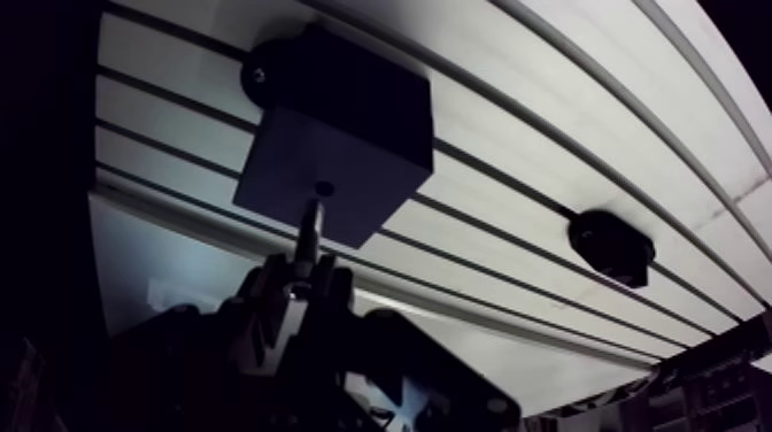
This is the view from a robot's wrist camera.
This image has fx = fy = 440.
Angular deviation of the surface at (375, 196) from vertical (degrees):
89
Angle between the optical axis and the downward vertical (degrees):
52
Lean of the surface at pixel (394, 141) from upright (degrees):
1
